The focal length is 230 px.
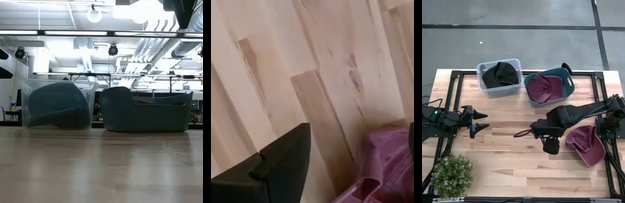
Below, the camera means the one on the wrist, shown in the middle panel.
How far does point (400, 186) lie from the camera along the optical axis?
331 mm

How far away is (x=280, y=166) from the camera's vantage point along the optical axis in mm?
68

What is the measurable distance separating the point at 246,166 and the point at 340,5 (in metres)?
0.23

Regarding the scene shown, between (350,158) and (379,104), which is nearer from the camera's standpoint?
(379,104)

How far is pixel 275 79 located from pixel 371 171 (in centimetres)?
16.3

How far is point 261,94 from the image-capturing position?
0.31m

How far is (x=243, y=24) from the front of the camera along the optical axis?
0.918ft

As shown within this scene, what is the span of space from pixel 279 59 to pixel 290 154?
0.746ft

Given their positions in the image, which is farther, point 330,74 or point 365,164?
point 330,74

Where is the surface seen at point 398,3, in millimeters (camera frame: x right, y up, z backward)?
(98, 113, -246)

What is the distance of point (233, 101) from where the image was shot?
32.1 cm

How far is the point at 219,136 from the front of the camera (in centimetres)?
34.5

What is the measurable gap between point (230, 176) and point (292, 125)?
25.8 centimetres

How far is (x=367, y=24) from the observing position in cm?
25.9

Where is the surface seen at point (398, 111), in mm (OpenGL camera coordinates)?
(116, -13, -294)

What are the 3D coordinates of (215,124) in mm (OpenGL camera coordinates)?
(-133, -32, -338)

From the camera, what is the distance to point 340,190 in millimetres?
356

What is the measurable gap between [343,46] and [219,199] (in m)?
0.25

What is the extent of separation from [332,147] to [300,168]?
0.24m

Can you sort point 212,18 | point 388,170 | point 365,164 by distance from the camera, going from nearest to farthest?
point 365,164 → point 212,18 → point 388,170

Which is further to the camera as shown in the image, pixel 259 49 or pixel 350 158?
pixel 350 158

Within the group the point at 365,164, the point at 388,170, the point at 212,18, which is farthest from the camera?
the point at 388,170

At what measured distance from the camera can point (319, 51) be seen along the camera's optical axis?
280 millimetres
